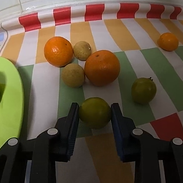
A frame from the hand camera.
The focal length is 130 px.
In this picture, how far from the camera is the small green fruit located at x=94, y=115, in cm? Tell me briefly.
The small green fruit located at x=94, y=115 has a depth from the camera of 10.9 cm.
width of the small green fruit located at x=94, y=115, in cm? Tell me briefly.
Measured across, the small green fruit located at x=94, y=115 comes to 2.9 cm.
